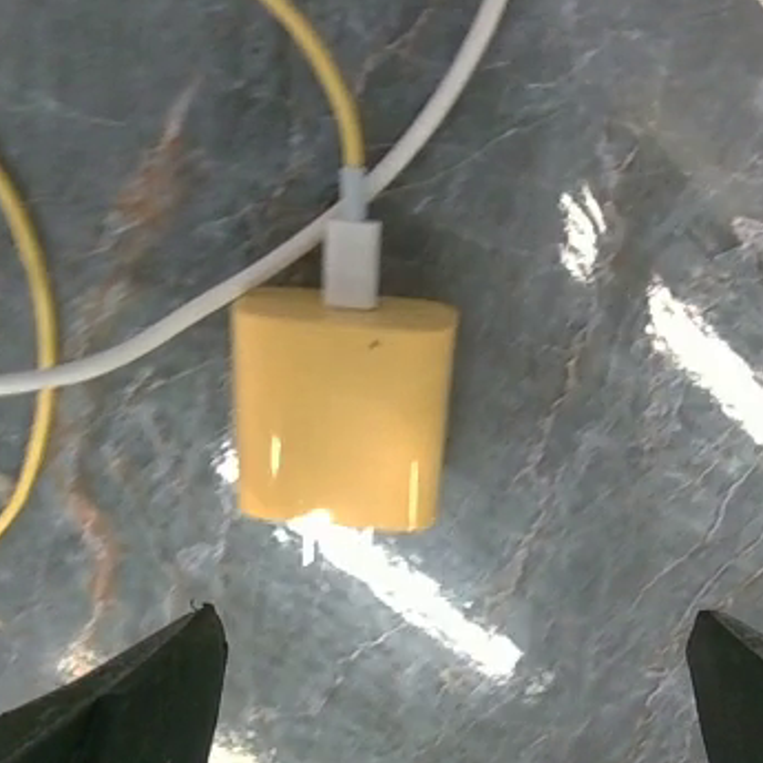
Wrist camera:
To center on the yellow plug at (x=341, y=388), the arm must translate left.
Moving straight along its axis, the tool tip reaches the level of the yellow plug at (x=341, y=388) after 44 mm.
